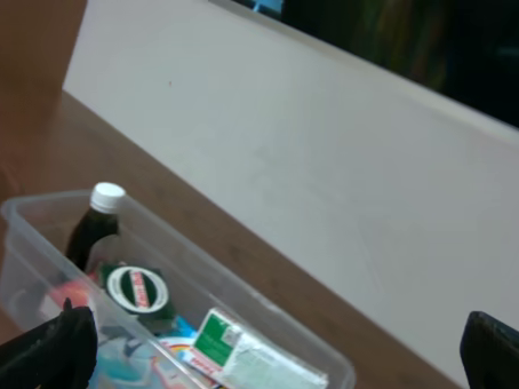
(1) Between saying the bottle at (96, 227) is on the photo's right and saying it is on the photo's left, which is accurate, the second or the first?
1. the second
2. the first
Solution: 1
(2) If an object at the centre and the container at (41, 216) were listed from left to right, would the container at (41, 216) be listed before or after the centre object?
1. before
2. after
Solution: 1
